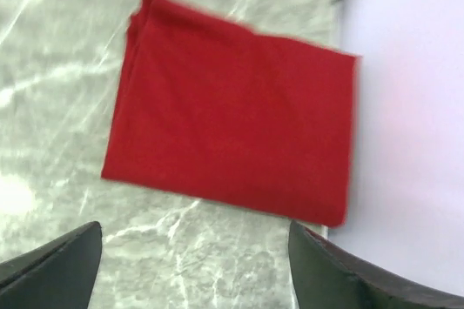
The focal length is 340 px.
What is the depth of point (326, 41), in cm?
45.2
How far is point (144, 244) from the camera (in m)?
0.353
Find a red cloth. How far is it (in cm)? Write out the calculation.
Location: (232, 114)
Endpoints: (120, 83), (350, 131)
Size in the image = √((350 − 120)² + (131 − 83)²) = 235 px
Actual size ≈ 26.6 cm
Distance = focal length × actual size ÷ size in the image = 340 × 26.6 ÷ 235 = 38.5 cm
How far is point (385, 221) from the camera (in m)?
0.356
